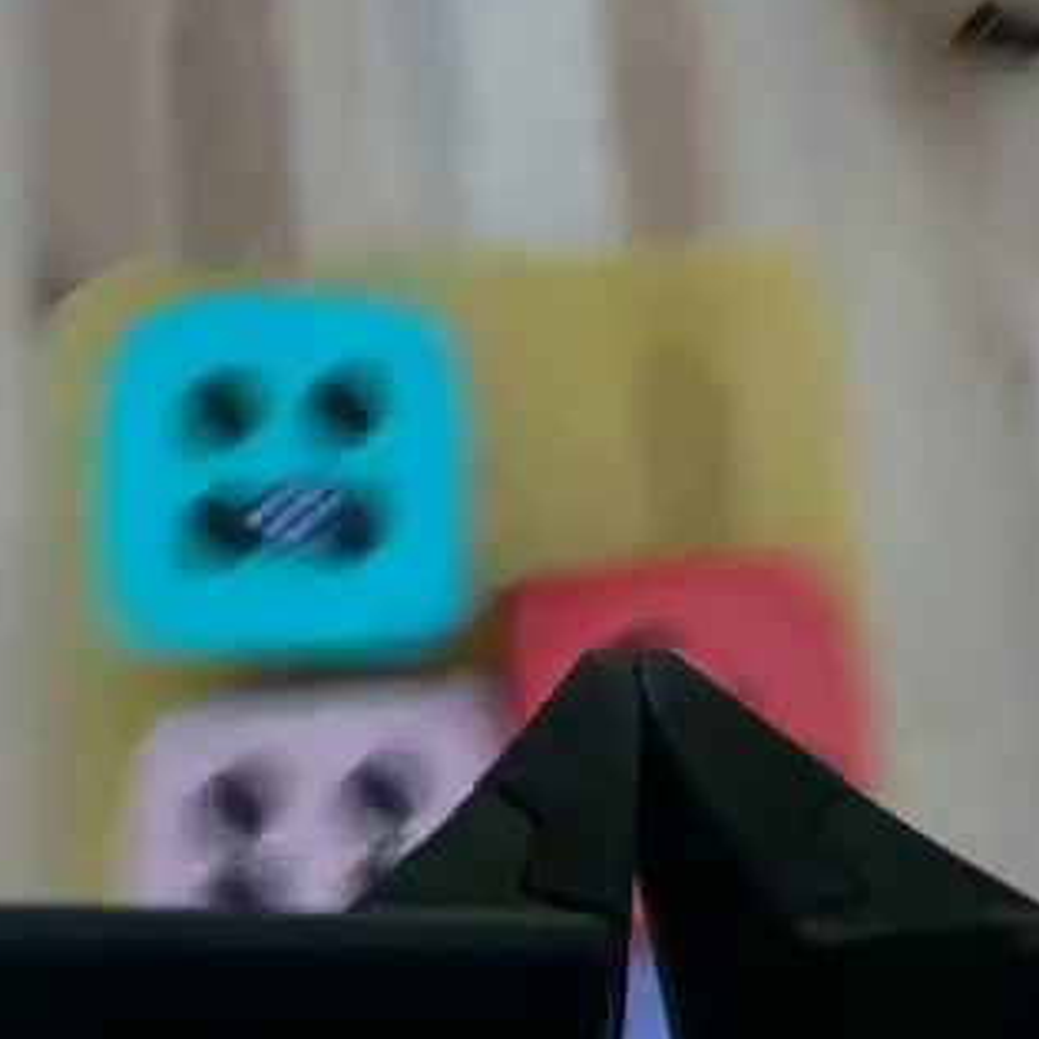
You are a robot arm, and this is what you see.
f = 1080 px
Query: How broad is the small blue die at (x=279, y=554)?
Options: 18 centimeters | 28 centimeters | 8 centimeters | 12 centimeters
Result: 8 centimeters
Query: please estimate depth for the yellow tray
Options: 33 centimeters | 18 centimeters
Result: 33 centimeters
